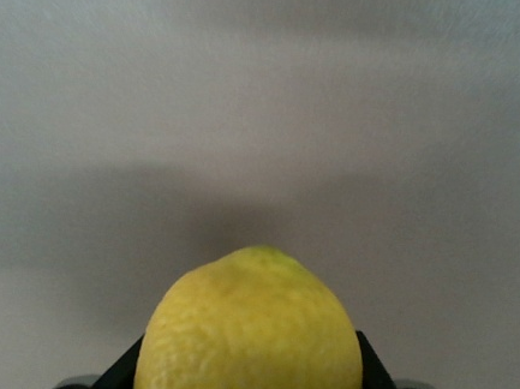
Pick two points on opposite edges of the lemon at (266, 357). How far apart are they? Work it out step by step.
Actual span ≈ 5.5 cm
Opposite edges: (139, 357), (360, 357)
Span in pixels = 360 - 139 = 221 px
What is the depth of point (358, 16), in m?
0.16
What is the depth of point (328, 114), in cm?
17.6
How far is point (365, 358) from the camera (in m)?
0.14
